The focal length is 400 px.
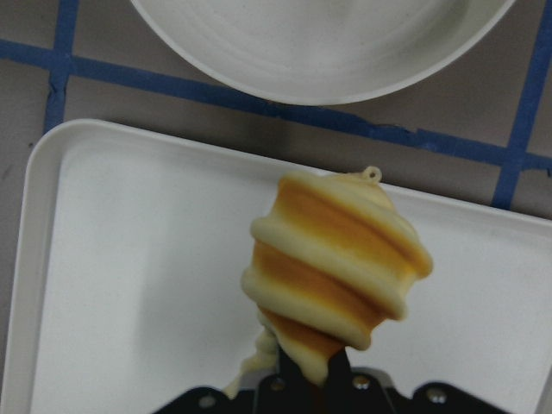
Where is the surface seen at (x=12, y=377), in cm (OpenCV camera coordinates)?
(-15.2, 9.8, 22.9)

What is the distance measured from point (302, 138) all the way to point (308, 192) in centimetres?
8.9

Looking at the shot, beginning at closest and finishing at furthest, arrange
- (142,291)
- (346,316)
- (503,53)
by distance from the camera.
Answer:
1. (346,316)
2. (503,53)
3. (142,291)

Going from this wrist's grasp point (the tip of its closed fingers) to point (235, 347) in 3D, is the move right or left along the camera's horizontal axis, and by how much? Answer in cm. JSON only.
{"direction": "left", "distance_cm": 3.6}

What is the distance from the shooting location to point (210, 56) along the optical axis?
18.9 cm

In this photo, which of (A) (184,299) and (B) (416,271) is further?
(A) (184,299)

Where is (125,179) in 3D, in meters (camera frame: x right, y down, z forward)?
(-0.082, -0.015, 0.217)

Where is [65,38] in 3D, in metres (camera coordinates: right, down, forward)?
(-0.111, -0.088, 0.209)

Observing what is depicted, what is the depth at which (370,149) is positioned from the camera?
0.690 feet

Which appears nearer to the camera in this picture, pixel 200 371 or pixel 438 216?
pixel 438 216

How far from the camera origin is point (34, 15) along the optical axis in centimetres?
20.8

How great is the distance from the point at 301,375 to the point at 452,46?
5.91 inches

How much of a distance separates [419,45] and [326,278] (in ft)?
0.42

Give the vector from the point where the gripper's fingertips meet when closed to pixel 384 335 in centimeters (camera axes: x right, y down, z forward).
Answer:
(4.7, 1.4, 6.1)

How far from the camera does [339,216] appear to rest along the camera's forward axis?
126 millimetres

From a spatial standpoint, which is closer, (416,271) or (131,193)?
(416,271)

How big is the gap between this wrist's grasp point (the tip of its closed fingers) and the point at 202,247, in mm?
88

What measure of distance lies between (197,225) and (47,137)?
0.09m

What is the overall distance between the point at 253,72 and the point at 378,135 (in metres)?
0.07

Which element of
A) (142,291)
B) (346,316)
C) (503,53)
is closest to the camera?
(346,316)

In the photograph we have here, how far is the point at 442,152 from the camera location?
20.8 centimetres

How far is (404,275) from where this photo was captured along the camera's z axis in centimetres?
13.0

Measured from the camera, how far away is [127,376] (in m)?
0.23

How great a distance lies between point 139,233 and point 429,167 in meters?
0.16

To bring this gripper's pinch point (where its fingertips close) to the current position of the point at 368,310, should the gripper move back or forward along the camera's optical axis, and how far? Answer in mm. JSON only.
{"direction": "back", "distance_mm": 34}

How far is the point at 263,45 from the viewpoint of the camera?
0.20 metres

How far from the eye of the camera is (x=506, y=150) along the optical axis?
0.678 feet
